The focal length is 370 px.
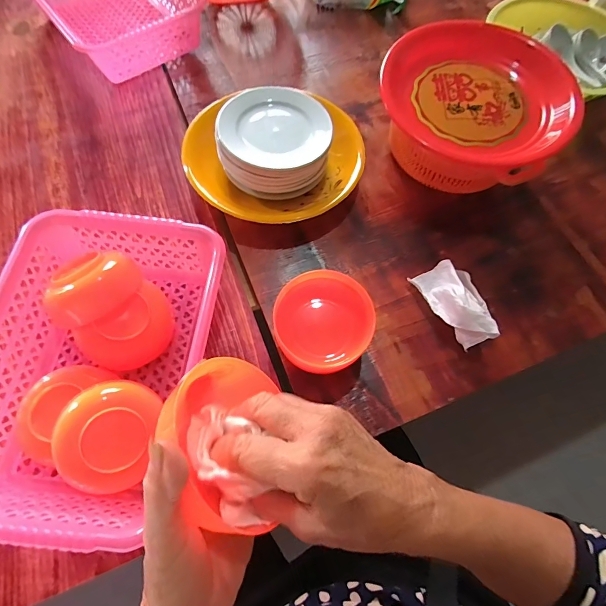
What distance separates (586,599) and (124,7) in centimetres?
97.8

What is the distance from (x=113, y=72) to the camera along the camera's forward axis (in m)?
0.584

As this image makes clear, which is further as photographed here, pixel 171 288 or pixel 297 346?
pixel 171 288

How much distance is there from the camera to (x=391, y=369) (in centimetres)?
43.3

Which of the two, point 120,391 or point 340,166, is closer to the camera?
point 120,391

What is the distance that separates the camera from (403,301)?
462 millimetres

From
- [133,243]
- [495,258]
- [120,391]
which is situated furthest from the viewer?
[495,258]

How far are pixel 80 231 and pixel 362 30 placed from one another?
0.635 meters

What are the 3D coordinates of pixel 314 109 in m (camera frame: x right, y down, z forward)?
(0.015, -0.259, 0.495)

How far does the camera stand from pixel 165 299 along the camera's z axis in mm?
435

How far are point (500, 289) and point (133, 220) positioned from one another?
445 mm

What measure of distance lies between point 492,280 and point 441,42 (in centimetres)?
31.6

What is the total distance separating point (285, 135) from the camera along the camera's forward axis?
478 mm

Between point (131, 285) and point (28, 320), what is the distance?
4.62 inches

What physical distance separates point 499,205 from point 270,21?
1.911 feet

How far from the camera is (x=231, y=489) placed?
0.220m

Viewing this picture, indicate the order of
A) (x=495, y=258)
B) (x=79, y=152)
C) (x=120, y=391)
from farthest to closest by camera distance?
1. (x=79, y=152)
2. (x=495, y=258)
3. (x=120, y=391)

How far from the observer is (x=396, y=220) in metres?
0.515

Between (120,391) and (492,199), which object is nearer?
(120,391)

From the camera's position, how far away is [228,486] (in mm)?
220

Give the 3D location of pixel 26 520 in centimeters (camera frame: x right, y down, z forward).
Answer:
(-22.7, 17.8, 30.4)

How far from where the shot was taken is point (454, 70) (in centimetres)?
52.4

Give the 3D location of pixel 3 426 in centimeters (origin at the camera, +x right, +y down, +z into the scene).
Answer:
(-30.1, 12.5, 37.2)
